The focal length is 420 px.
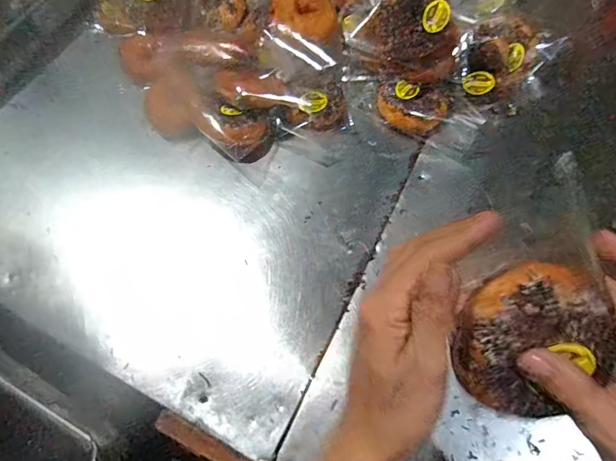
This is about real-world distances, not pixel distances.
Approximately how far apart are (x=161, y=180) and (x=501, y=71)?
504mm

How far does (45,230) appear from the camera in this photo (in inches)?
21.42

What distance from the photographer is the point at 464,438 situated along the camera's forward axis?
460 mm

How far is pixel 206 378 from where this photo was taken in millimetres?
491

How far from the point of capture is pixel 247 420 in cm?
47.4

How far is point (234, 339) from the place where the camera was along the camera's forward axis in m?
0.512

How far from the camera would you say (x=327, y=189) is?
1.902ft

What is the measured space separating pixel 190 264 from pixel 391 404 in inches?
15.15

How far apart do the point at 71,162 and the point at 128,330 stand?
26.5cm

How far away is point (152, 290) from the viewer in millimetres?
539

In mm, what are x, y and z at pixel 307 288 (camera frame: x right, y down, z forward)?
(-1, 72, 524)

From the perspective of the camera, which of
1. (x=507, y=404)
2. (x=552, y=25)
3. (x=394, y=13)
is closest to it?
(x=507, y=404)

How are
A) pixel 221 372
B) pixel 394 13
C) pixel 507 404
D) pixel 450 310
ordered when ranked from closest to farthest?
pixel 450 310
pixel 507 404
pixel 221 372
pixel 394 13

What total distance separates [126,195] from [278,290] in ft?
0.837

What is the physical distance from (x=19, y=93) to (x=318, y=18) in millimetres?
473

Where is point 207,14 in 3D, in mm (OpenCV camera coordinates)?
(-156, -336, 633)

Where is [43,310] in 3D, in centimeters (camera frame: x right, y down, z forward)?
(-31.8, 9.6, 50.8)

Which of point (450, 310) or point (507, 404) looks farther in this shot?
point (507, 404)

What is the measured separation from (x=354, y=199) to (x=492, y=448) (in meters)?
0.326

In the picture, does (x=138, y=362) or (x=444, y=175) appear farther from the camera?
(x=444, y=175)

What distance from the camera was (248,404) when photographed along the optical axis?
0.481 m

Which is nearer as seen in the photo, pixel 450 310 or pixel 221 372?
pixel 450 310

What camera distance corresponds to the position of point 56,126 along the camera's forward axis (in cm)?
62.1
